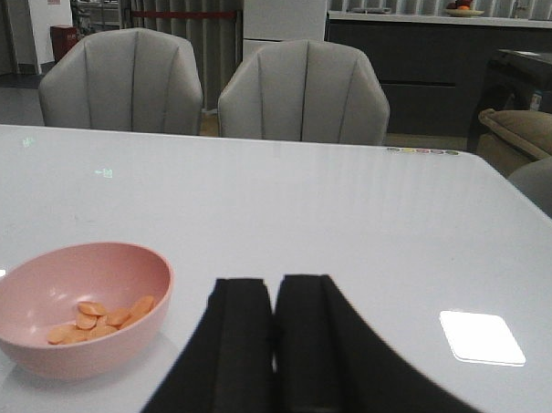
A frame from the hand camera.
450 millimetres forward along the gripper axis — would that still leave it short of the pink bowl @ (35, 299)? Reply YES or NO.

NO

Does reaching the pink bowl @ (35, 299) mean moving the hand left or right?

From what I can see, left.

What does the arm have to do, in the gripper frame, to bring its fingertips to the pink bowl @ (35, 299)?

Shift 181 millimetres to the left, 133 millimetres down and 200 millimetres forward.

